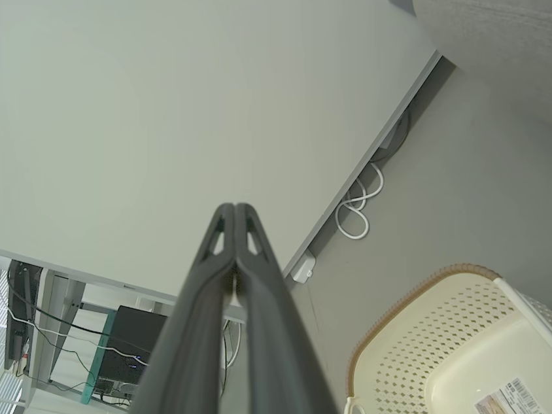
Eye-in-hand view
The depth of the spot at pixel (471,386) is 0.499 metres.
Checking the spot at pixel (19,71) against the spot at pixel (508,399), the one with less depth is the spot at pixel (508,399).
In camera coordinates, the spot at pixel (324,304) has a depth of 0.901 metres.
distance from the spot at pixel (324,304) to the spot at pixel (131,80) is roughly 0.736 metres
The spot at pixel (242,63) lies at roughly 0.642 metres from the camera.
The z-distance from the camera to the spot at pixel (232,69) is 0.644 metres.
